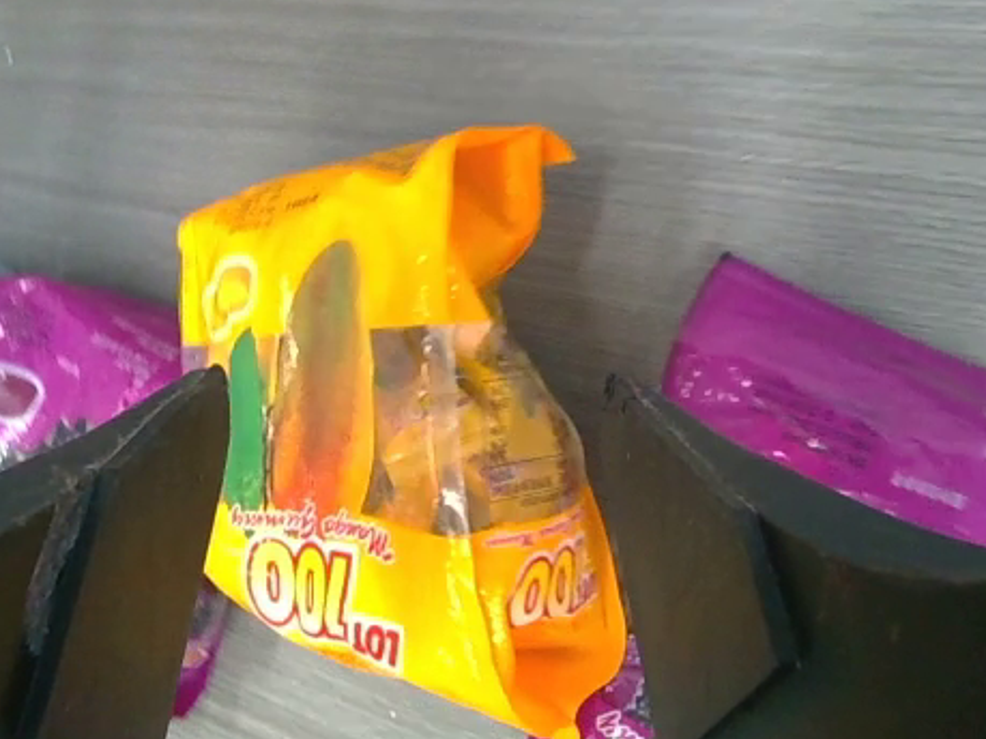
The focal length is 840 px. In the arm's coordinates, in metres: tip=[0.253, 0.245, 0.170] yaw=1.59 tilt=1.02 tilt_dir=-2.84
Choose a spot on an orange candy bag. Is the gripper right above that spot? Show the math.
Orange candy bag: at (400, 450)
Where the gripper would land: (528, 389)
Offset right in the picture ≈ -0.029 m
Offset up in the picture ≈ -0.015 m
Picture right, in the arm's axes = (cos(yaw), sin(yaw)) = (cos(1.59), sin(1.59)) = (-0.019, 1.000)
Picture up, in the arm's axes = (-sin(yaw), cos(yaw)) = (-1.000, -0.019)
Move = offset right × picture right + offset up × picture up = -0.029 × (-0.019, 1.000) + (-0.015) × (-1.000, -0.019) = (0.016, -0.029) m
New position = tip + move = (0.253, 0.245) + (0.016, -0.029) = (0.269, 0.216) m
Length of the move = √(0.016² + (-0.029)²) = 0.033 m
Lined up (within 0.02 m)? 0.033 ≥ 0.02, so no
